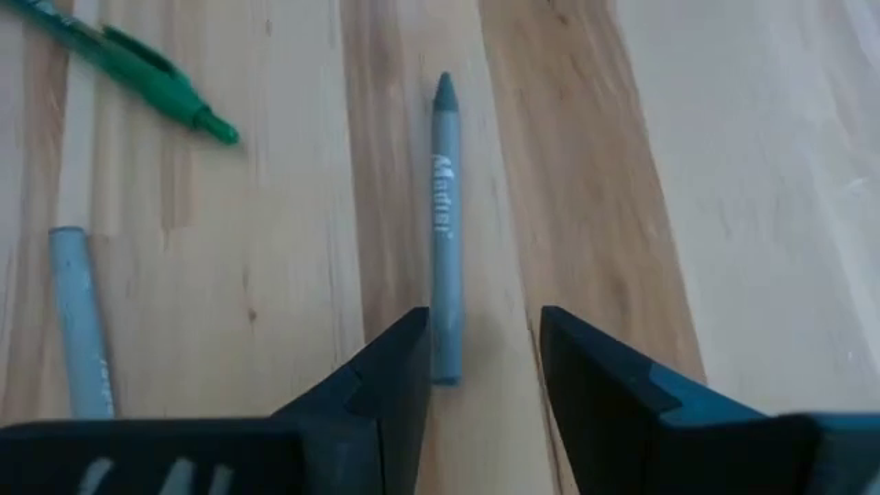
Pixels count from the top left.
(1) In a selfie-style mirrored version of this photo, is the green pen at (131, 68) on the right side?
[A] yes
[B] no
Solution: [A]
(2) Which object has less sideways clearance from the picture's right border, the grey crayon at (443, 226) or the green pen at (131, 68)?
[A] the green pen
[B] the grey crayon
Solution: [B]
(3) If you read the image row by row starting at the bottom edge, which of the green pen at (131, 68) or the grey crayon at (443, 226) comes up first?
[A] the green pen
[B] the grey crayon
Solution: [B]
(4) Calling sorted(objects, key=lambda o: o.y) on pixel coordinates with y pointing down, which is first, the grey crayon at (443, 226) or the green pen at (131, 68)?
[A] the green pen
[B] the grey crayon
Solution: [A]
